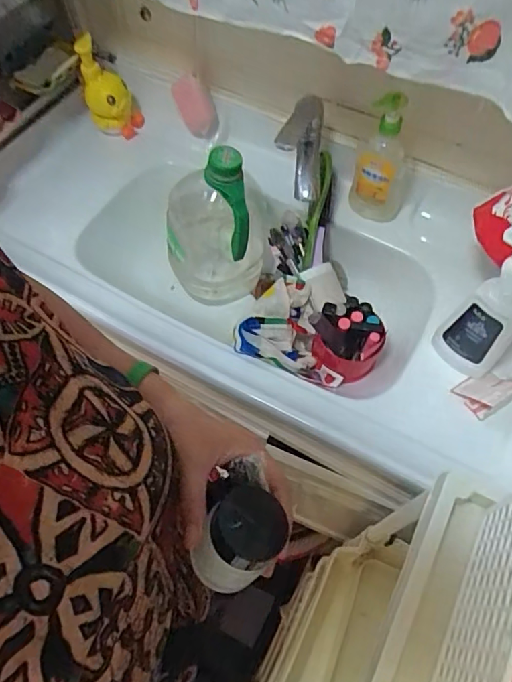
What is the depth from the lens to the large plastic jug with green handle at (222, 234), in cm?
80.1
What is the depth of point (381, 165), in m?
0.73
